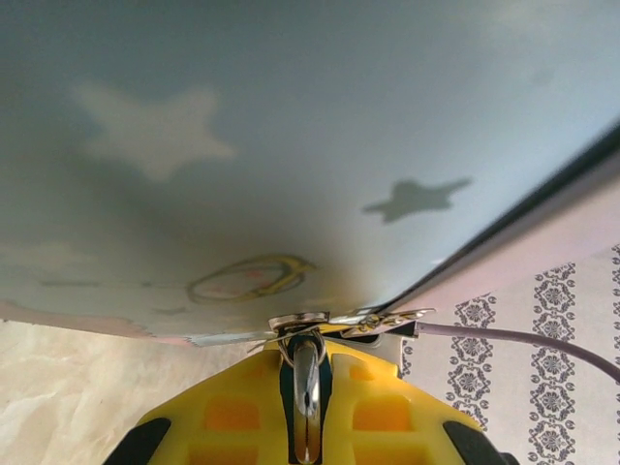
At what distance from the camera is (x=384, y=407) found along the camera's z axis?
0.071 metres

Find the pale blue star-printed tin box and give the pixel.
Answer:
[291,144]

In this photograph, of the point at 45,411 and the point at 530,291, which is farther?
the point at 530,291

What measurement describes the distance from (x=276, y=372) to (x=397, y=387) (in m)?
0.025

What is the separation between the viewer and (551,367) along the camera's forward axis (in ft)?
2.100

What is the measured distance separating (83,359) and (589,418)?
759 millimetres

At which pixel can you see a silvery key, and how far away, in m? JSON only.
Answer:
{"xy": [307, 387], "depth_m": 0.069}

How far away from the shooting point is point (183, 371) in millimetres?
258

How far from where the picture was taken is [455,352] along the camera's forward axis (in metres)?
0.659

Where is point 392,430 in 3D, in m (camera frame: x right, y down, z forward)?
(0.016, 0.036, 0.069)

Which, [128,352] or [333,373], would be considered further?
[128,352]

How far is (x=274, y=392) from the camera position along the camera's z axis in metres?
0.071

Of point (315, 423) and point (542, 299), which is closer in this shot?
point (315, 423)

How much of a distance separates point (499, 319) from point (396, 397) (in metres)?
0.698

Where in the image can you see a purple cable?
[523,339]

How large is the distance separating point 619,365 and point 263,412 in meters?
0.799

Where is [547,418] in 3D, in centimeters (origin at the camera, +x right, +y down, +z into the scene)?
(39.9, 29.9, 61.5)

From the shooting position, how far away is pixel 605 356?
2.095ft

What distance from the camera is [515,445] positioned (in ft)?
1.986

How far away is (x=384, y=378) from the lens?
3.04 inches
